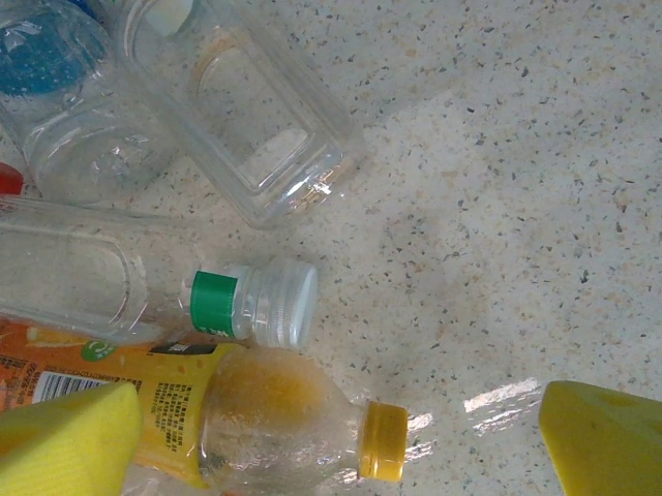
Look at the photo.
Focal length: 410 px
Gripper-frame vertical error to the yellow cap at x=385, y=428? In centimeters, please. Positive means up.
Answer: -6.7
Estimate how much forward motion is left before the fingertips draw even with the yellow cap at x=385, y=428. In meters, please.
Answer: 0.049
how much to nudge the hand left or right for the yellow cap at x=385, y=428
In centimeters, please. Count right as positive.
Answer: 2.0
